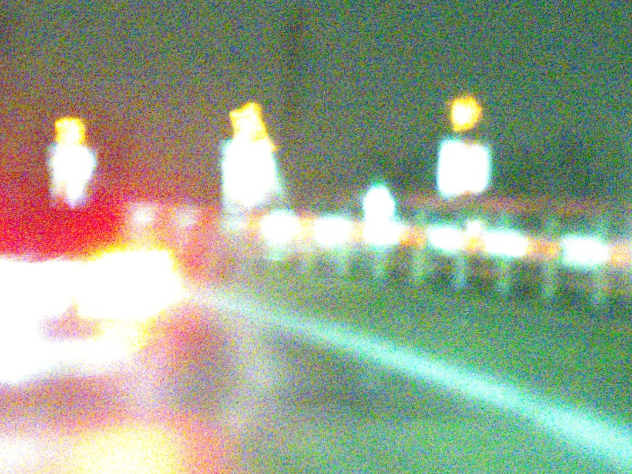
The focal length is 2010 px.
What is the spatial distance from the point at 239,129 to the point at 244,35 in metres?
1.51

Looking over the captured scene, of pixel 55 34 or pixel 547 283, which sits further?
pixel 55 34

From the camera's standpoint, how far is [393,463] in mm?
10189

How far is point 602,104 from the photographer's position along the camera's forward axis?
24.9m

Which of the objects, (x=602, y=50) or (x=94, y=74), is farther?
(x=94, y=74)

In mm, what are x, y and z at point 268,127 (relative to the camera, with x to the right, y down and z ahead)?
(-777, -1763, 32474)

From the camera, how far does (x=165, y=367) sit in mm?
11770

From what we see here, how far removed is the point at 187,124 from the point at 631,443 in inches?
867

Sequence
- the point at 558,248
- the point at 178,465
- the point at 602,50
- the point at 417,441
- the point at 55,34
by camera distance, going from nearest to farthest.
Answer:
the point at 178,465 < the point at 417,441 < the point at 558,248 < the point at 602,50 < the point at 55,34

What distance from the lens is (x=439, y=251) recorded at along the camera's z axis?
82.2 feet

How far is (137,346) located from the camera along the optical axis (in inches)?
464

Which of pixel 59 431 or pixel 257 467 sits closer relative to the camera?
pixel 257 467

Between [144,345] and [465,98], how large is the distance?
1385 centimetres

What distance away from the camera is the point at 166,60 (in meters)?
32.5

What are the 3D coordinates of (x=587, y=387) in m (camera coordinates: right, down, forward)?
(1.84, 1.02, 13.66)

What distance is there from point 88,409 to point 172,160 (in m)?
27.9

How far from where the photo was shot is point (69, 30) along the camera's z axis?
3934cm

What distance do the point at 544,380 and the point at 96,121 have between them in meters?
26.6

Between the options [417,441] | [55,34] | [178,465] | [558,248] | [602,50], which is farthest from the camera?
[55,34]

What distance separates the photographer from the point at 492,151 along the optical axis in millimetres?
24995

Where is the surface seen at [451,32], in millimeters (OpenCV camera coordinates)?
(1695, -2532, 25061)

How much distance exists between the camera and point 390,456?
10.4 m

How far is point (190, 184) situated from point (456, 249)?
836 centimetres
